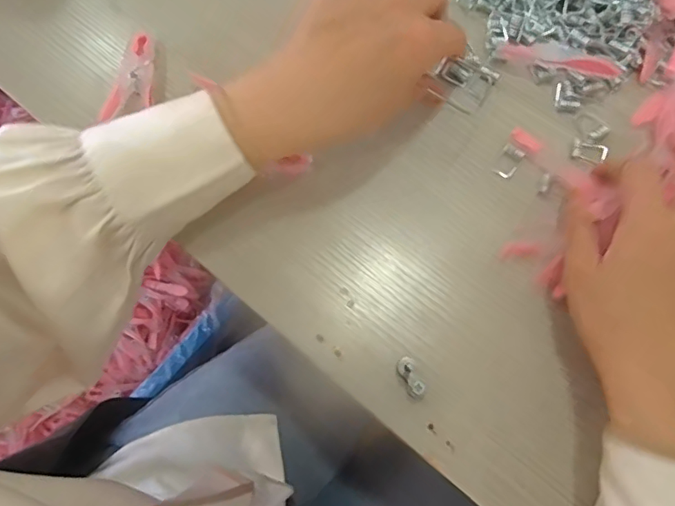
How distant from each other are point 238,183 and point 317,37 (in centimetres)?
9.1

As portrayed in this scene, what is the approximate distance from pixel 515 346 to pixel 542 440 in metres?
0.056

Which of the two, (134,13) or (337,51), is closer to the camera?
(337,51)

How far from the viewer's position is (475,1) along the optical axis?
15.05 inches

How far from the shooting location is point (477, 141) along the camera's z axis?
1.163 feet

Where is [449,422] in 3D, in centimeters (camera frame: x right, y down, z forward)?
(6.7, 10.1, 30.9)

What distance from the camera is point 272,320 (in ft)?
1.054

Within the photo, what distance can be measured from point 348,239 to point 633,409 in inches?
7.22

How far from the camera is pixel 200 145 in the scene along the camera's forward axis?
0.888 ft

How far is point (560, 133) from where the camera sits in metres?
0.357

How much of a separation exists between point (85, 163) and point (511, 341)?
262mm

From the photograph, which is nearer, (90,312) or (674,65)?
(90,312)

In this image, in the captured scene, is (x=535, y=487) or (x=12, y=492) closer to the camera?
(x=12, y=492)

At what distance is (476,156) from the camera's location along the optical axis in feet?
1.160

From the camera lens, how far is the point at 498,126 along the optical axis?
1.163 ft

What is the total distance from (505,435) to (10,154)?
1.032 ft

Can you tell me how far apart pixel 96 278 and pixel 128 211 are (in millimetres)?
41

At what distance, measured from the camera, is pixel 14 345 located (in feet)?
0.934

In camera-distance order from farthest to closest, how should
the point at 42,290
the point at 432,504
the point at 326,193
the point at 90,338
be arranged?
the point at 432,504 → the point at 326,193 → the point at 90,338 → the point at 42,290

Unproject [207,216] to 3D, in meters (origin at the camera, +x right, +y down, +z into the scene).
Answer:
(-0.084, -0.024, 0.336)

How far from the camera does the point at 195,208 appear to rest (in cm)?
30.4

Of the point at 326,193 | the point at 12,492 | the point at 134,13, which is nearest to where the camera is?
the point at 12,492

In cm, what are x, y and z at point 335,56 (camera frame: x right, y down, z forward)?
(-0.1, -10.5, 27.9)
